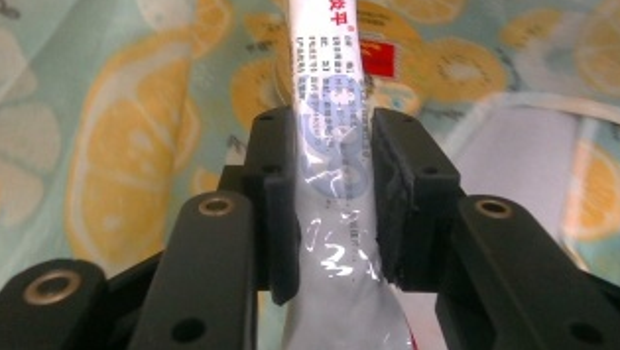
Query: Not the pixel distance, the real one: how far is the surface at x=434, y=227 from the surface at x=306, y=8? Use a full sentence.
Result: The real-world distance between the surface at x=434, y=227 and the surface at x=306, y=8 is approximately 6 centimeters.
Query: Compute the norm of the vector from the surface at x=140, y=290 to the surface at x=400, y=331. Use a full sentence.
Result: A straight line from the surface at x=140, y=290 to the surface at x=400, y=331 would be 5 centimeters long.
Query: Compared with the surface at x=475, y=199, is the surface at x=447, y=122 closer to the camera? (yes/no)
Result: No.
